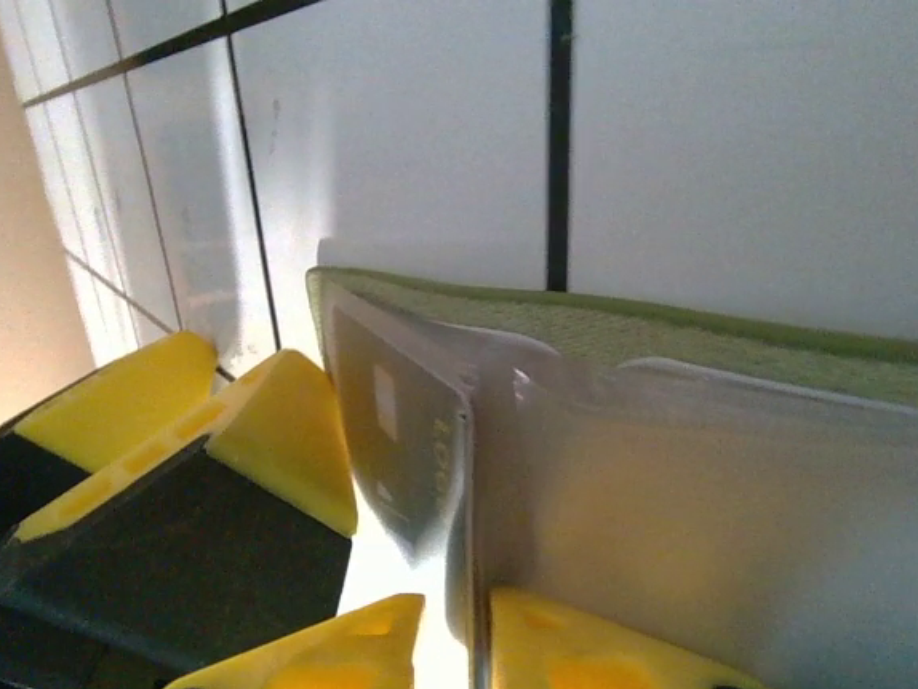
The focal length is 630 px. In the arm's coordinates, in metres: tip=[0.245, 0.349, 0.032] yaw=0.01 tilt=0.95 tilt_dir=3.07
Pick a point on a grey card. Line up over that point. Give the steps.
Grey card: at (400, 432)
Going straight down, the gripper lands at: (518, 588)
Offset right in the image ≈ -0.031 m
Offset up in the image ≈ 0.016 m
Image right, in the arm's axes = (cos(yaw), sin(yaw)) = (cos(0.01), sin(0.01)) = (1.000, 0.010)
Image up, in the arm's axes = (-sin(yaw), cos(yaw)) = (-0.010, 1.000)
Move = offset right × image right + offset up × image up = -0.031 × (1.000, 0.010) + 0.016 × (-0.010, 1.000) = (-0.031, 0.016) m
Goal = tip + move = (0.245, 0.349) + (-0.031, 0.016) = (0.214, 0.365) m
Distance to move = √((-0.031)² + 0.016²) = 0.035 m
Already lined up (within 0.02 m)? 0.035 ≥ 0.02, so no
